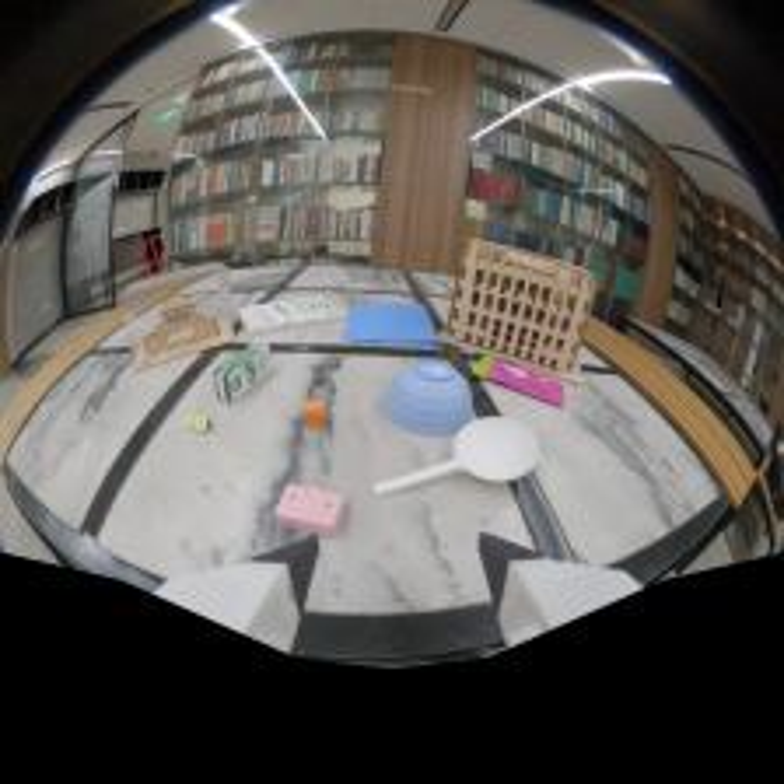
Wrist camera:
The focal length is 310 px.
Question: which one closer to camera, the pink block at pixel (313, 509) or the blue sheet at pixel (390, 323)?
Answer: The pink block.

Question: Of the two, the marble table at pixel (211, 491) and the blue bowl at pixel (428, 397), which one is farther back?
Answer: The blue bowl.

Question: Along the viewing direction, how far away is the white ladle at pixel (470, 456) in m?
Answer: 0.392 m.

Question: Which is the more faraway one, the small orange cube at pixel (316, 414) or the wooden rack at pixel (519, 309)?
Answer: The wooden rack.

